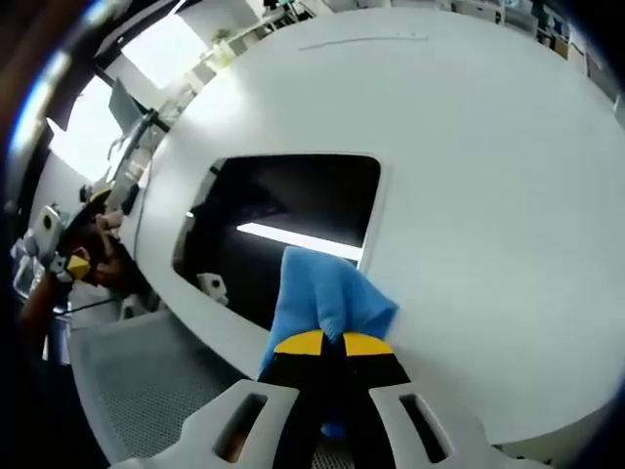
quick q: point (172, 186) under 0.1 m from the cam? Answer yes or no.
No
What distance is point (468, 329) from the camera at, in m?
0.102 m
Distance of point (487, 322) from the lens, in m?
0.098 m
